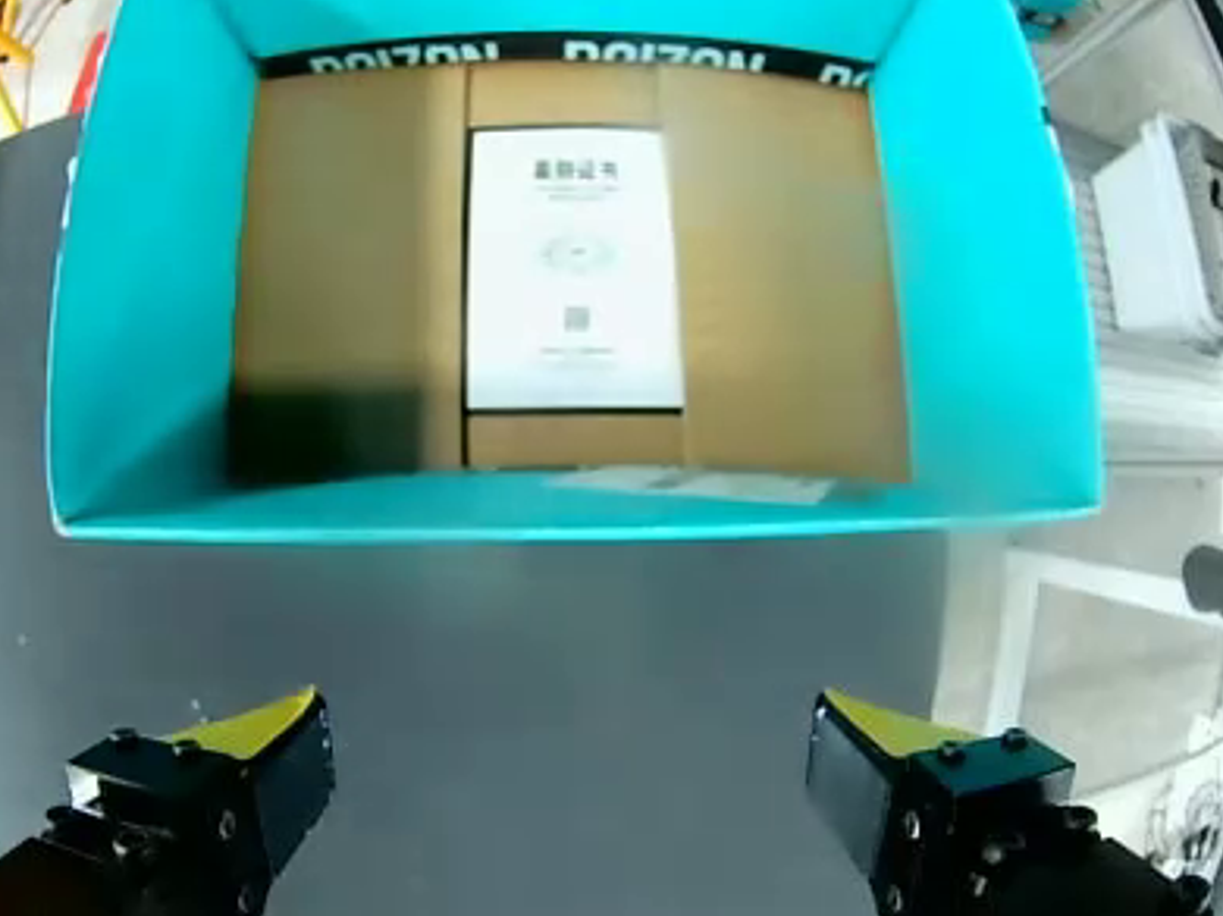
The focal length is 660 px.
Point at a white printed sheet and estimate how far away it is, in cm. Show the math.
Location: (575, 271)
Edges: (465, 269), (675, 269)
Span in pixels = 675 − 465 = 210 px
Real span ≈ 11.5 cm
Distance = focal length × real span ÷ span in pixels = 660 × 11.5 ÷ 210 = 36.1 cm
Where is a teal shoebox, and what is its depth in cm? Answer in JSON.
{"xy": [148, 233], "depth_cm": 24.9}
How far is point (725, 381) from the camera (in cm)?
35.0
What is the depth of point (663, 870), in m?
0.35
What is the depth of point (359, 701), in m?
0.35
